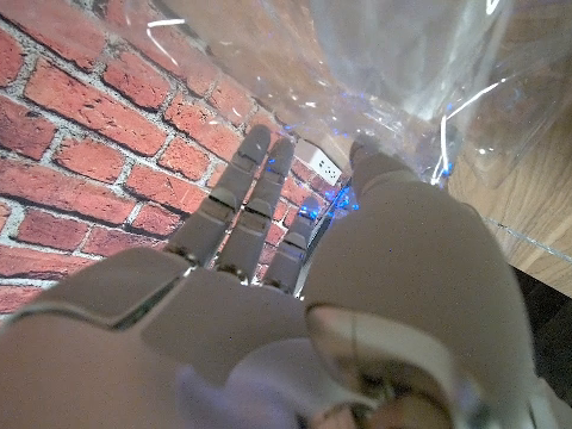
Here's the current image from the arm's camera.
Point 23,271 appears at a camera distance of 0.46 metres.
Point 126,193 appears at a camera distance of 0.50 metres.
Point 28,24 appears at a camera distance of 0.34 metres.
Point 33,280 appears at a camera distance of 0.47 metres.
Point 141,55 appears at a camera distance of 0.42 metres.
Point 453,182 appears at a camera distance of 0.31 metres.
